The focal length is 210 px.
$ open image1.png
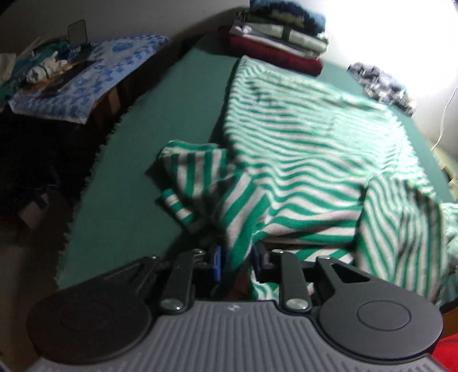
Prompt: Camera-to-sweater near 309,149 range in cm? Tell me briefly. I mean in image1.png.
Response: Looks like 30.1 centimeters.

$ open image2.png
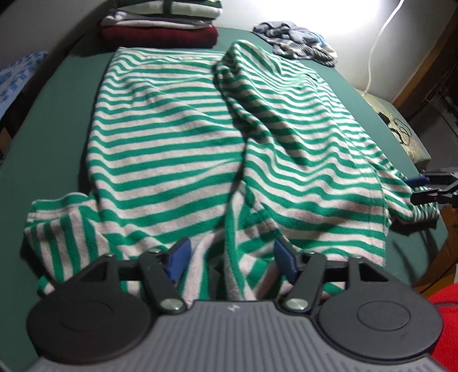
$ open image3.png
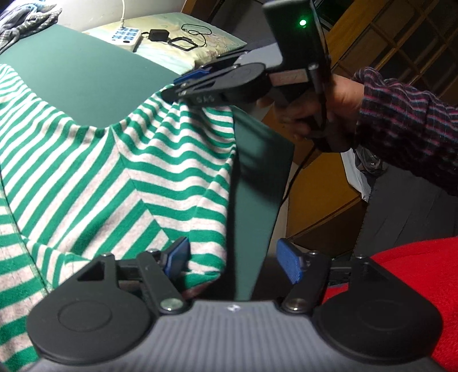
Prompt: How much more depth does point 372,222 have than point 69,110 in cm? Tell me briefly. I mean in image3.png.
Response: About 52.6 centimeters.

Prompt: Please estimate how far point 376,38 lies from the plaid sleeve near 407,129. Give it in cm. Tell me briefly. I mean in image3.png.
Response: Roughly 129.3 centimeters.

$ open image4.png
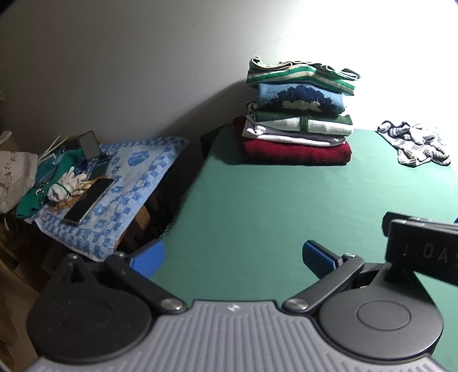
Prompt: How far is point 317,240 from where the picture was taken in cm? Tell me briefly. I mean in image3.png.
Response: 114.3 centimeters.

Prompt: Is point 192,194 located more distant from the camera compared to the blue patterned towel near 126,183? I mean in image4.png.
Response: No.

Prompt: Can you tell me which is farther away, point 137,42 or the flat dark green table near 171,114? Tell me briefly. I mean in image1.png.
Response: Looks like point 137,42.

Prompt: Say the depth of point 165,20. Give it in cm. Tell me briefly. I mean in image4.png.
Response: Around 46.7 centimeters.

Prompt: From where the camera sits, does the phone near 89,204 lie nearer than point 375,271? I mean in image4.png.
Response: No.

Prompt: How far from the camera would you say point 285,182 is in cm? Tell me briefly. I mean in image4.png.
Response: Close to 43.8 centimeters.

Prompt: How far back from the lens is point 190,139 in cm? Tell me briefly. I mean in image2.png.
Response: About 22.7 centimeters from the camera.

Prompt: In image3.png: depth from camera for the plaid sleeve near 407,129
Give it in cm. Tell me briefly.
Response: 16.1 centimeters from the camera.

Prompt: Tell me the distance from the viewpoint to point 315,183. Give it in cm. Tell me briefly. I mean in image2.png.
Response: It's roughly 20.7 centimeters from the lens.

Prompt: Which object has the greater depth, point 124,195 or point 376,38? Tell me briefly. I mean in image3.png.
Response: Point 376,38 lies farther out.

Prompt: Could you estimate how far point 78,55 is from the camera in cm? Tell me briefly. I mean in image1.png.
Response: 41.6 centimeters from the camera.

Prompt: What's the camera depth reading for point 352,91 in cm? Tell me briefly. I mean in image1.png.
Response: I'd say 50.8 centimeters.

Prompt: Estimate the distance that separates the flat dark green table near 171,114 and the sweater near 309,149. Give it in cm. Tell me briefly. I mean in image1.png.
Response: Somewhere around 21.4 centimeters.

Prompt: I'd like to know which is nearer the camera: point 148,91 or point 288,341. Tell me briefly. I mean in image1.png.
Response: The closer one is point 288,341.

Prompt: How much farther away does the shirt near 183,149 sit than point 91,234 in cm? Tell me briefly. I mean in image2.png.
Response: By about 8.8 centimeters.

